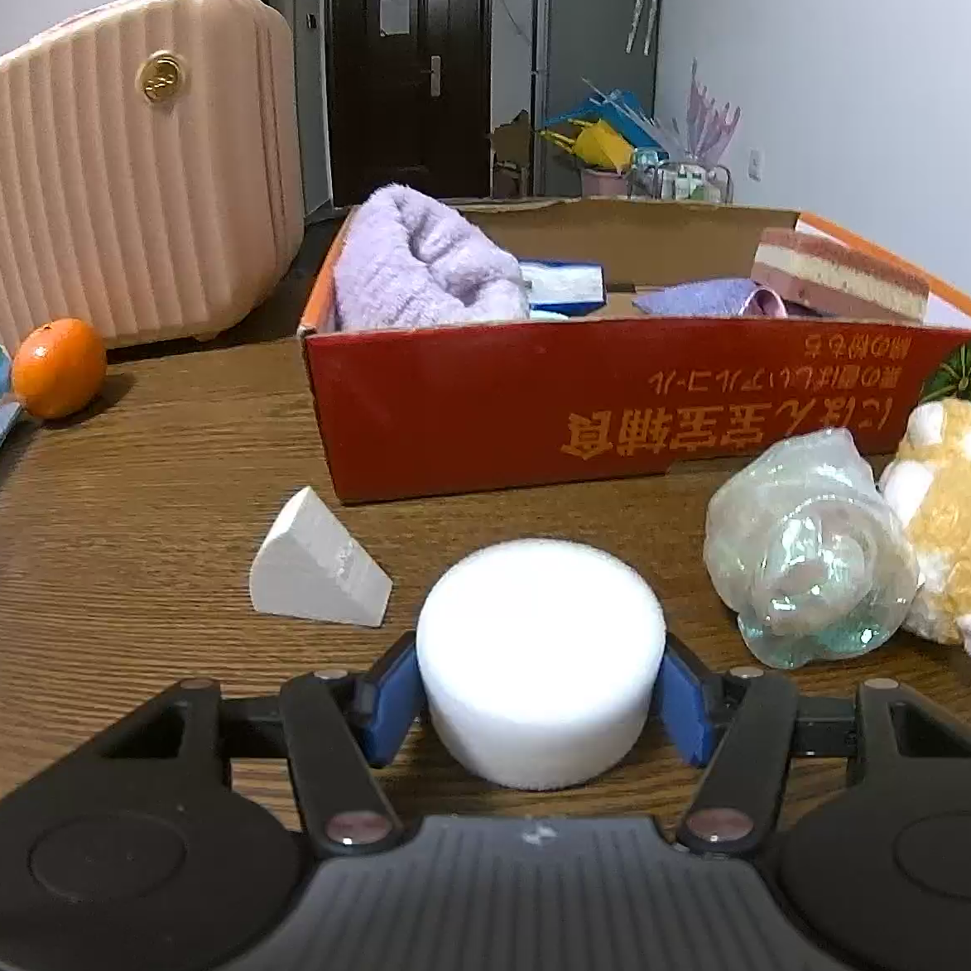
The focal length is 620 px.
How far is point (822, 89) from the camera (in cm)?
111.7
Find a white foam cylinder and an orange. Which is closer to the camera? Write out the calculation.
White foam cylinder: pixel (537, 638), depth: about 12.9 cm
Orange: pixel (59, 366), depth: about 26.3 cm
Depths: 12.9 < 26.3
Closer: white foam cylinder
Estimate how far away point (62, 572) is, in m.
0.192
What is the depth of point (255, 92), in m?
0.285
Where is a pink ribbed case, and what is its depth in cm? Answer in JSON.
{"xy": [55, 194], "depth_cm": 25.9}
